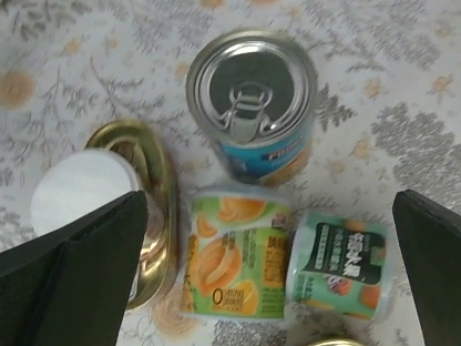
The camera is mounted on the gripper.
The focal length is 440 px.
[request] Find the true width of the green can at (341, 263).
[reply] 2.6 in wide.
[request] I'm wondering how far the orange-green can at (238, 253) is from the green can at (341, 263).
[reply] About 2.7 in.
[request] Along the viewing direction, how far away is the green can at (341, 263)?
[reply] Approximately 11.1 in.
